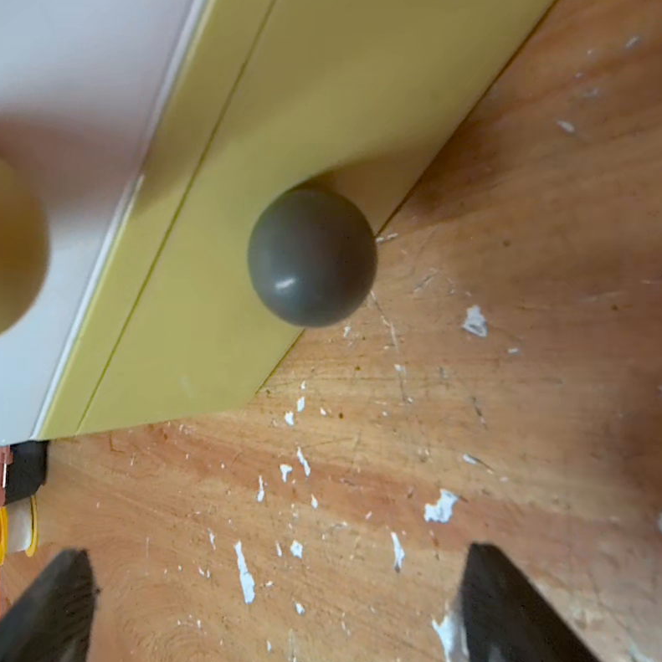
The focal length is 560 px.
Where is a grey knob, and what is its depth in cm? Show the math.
Location: (311, 243)
Edges: (248, 256), (376, 256)
Size in pixels = 376 − 248 = 128 px
True size ≈ 2.8 cm
Depth = focal length × true size / size in pixels = 560 × 2.8 / 128 = 12.2 cm
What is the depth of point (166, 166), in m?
0.107
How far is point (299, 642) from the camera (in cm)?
18.9
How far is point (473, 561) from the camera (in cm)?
9.1
